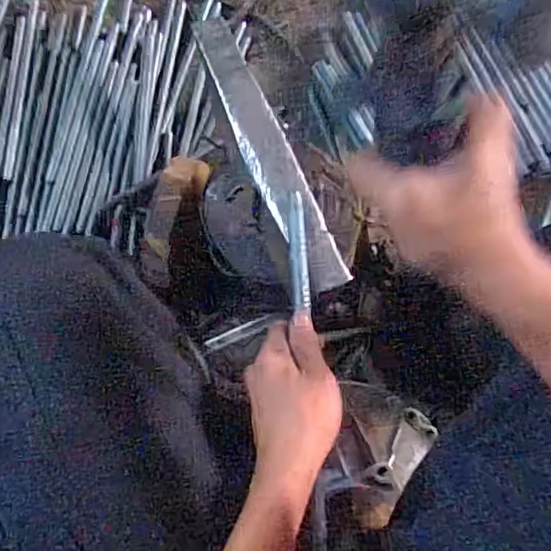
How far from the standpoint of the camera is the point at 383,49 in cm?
87.2

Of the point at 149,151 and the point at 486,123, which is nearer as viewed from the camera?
the point at 486,123

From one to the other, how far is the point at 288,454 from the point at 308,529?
0.218 ft

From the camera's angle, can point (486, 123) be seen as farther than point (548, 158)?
No

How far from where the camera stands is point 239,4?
35.35 inches

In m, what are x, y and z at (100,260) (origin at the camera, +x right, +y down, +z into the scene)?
(-0.253, -0.022, 0.782)

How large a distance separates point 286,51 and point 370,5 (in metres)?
0.155

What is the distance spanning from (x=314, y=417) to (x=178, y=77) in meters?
0.645

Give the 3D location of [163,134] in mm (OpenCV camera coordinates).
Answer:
(-175, -221, 843)

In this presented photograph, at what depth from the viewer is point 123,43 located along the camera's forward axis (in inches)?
33.17

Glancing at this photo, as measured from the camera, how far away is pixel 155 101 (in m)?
0.833

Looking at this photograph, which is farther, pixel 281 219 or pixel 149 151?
pixel 149 151

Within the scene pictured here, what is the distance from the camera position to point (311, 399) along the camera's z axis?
0.412 metres

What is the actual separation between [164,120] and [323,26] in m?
0.308

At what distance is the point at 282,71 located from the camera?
0.904 metres

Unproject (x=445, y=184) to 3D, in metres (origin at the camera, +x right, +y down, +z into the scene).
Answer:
(0.080, -0.043, 0.261)

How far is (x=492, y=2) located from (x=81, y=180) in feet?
2.325

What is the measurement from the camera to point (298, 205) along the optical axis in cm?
50.1

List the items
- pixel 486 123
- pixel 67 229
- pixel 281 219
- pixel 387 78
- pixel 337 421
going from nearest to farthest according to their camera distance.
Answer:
pixel 486 123 → pixel 337 421 → pixel 281 219 → pixel 67 229 → pixel 387 78

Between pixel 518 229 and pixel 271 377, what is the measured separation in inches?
8.42

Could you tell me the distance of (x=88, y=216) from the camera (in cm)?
80.0

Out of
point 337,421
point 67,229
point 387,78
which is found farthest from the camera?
point 387,78

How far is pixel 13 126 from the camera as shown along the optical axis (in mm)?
841
